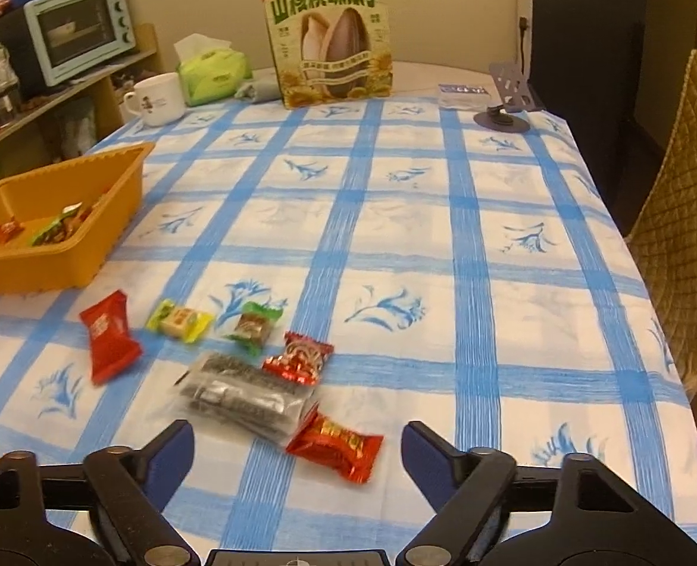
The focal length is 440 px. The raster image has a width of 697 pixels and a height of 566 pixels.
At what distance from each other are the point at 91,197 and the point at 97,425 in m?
0.35

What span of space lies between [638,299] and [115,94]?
1469mm

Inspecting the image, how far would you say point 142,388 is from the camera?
0.28 m

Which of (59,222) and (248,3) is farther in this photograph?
(248,3)

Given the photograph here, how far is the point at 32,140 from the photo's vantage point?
1.26m

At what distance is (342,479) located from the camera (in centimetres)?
22.8

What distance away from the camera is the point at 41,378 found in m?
0.29

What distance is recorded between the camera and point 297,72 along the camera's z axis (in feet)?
2.18

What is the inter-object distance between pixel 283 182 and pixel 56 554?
47.5cm

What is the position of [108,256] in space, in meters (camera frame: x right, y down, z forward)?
(-0.243, -0.031, 0.407)

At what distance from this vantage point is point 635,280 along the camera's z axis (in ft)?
1.14

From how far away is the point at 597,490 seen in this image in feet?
0.24

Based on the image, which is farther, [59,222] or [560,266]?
[59,222]

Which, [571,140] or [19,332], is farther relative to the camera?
[571,140]

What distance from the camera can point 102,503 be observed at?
0.201 feet

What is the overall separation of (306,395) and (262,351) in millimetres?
65

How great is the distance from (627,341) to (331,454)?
23.9 cm

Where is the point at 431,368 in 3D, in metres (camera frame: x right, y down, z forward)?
(0.055, 0.055, 0.286)

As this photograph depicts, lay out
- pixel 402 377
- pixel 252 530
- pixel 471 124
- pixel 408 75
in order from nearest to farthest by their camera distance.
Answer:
pixel 252 530 → pixel 402 377 → pixel 471 124 → pixel 408 75

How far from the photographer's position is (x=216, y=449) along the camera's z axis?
24.3 cm

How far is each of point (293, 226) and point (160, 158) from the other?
30.7 centimetres

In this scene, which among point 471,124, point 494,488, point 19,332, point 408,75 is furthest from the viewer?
point 408,75

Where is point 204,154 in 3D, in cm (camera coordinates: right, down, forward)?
(-19.7, -18.4, 58.5)
